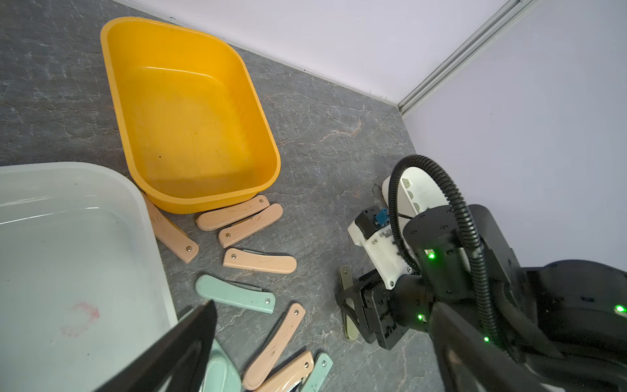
<question>Which is closer to the manipulator's fingertips, the frosted white plastic tub at 88,308 or the yellow plastic tub at 201,151?</question>
<answer>the frosted white plastic tub</answer>
<question>How far away is the teal knife at 214,289 from the hand's fingertips (centimetres)?</question>
<answer>20.7 cm</answer>
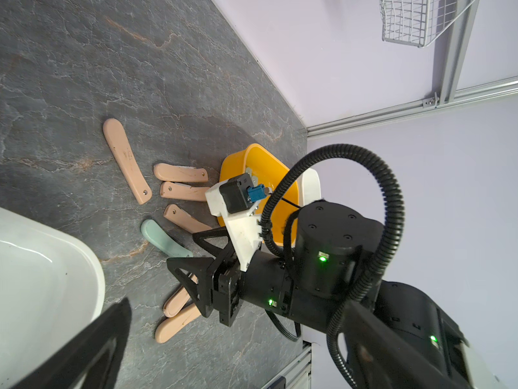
<question>How far away is the long peach knife at 113,127 from the hand's fingertips (centimetres)?</question>
<answer>23.8 cm</answer>
